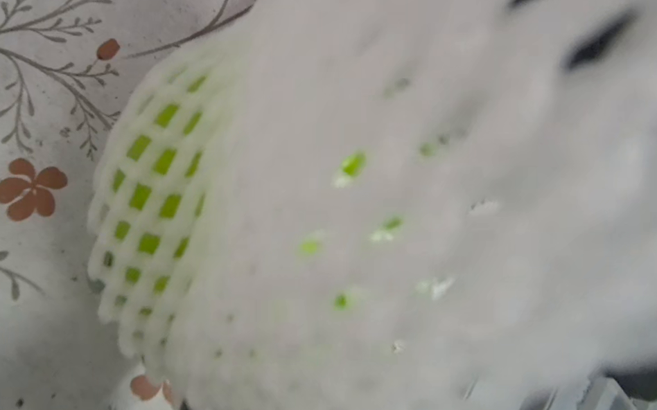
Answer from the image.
- If I'm looking through this camera, how far away is point [88, 120]? Answer in metres. Format: JSON
- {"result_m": 0.127}
- So how far away from us is point [16, 116] in this picture? Answer in metres. Format: JSON
- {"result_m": 0.116}
- Tell me how far into the scene point [39, 339] sits, measured from the camera. Answer in metres. Format: JSON
- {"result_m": 0.114}
- Estimate depth: point [44, 199]. Answer in metres. Format: JSON
- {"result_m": 0.118}
- How much distance separates the camera from point [71, 172]? Answer in metres. Format: JSON
- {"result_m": 0.122}
- Point [14, 158] — depth? Answer in metres. Format: JSON
- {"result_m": 0.115}
- Point [49, 104] closer than 0.2m to the lens? Format: JSON
- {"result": true}
